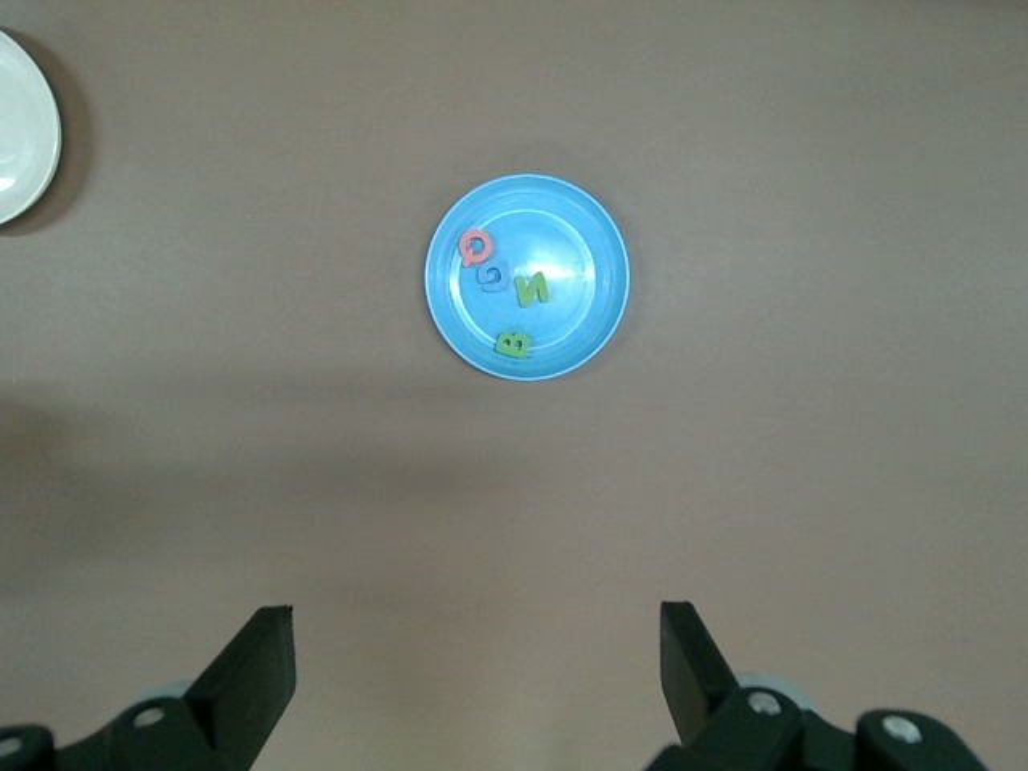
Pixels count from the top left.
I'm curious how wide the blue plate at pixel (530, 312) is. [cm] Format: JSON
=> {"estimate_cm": 19.7}
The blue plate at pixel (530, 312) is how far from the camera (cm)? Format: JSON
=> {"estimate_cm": 62.3}
